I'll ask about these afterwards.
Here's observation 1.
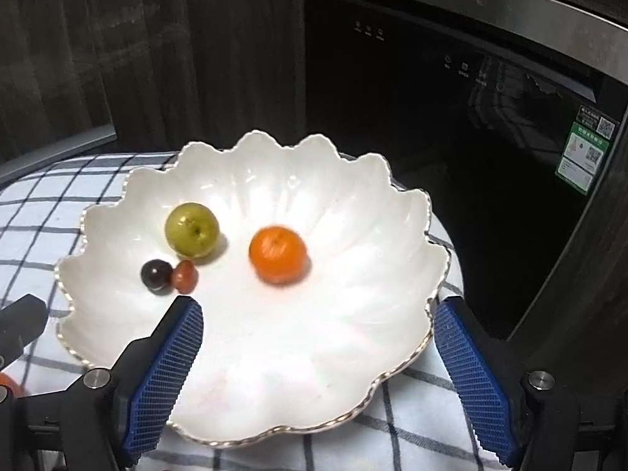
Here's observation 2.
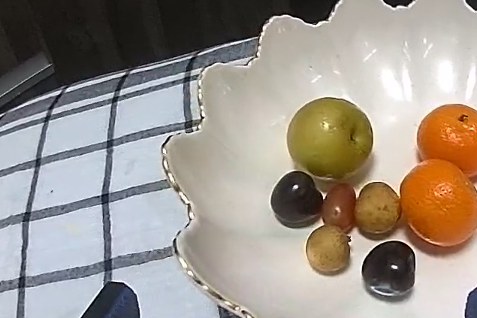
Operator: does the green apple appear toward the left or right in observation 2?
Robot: right
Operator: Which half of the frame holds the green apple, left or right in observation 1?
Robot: left
